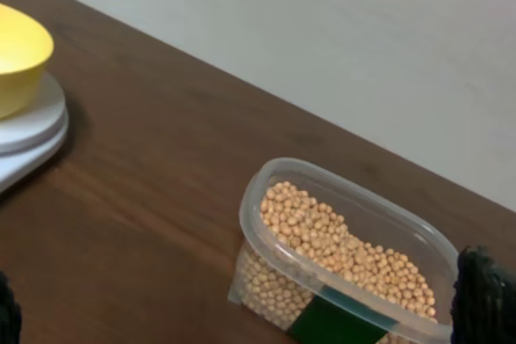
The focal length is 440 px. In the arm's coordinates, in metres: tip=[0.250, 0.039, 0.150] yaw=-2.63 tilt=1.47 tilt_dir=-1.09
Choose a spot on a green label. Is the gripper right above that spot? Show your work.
Green label: pixel (337, 329)
Where the gripper would land: below the picture
Offset right in the picture ≈ 0.116 m
Offset up in the picture ≈ 0.108 m
Picture right, in the arm's axes = (cos(yaw), sin(yaw)) = (cos(-2.63), sin(-2.63)) = (-0.872, -0.490)
Picture up, in the arm's axes = (-sin(yaw), cos(yaw)) = (0.490, -0.872)
Move = offset right × picture right + offset up × picture up = 0.116 × (-0.872, -0.490) + 0.108 × (0.490, -0.872) = (-0.048, -0.151) m
Target = tip + move = (0.250, 0.039) + (-0.048, -0.151) = (0.202, -0.112) m
Distance to move = √((-0.048)² + (-0.151)²) = 0.158 m
Lined up (within 0.02 m)? 0.158 ≥ 0.02, so no
